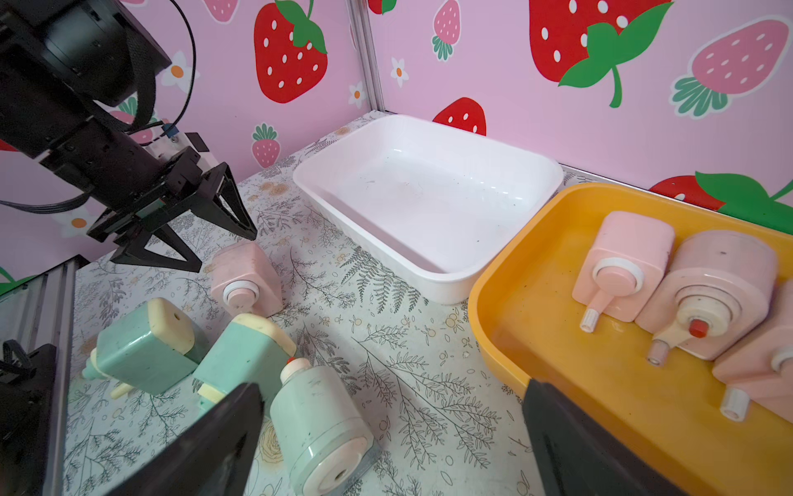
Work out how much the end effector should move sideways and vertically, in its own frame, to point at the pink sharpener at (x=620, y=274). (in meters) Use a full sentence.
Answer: To line the gripper up with the pink sharpener at (x=620, y=274) in its own frame, it should move 0.193 m right and 0.040 m down.
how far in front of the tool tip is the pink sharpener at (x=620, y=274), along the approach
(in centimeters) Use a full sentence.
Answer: The forward offset of the pink sharpener at (x=620, y=274) from the gripper's fingertips along the approach axis is 13.8 cm.
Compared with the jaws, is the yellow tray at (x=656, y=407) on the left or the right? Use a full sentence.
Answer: With respect to the fingers, the yellow tray at (x=656, y=407) is located on the right.
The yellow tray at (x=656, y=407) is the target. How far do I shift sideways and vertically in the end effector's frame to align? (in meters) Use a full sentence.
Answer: To line the gripper up with the yellow tray at (x=656, y=407) in its own frame, it should move 0.219 m right and 0.129 m down.
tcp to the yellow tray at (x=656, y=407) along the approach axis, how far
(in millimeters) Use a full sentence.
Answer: Depth-wise, along the approach, the yellow tray at (x=656, y=407) lies in front of the fingers by 89 mm.
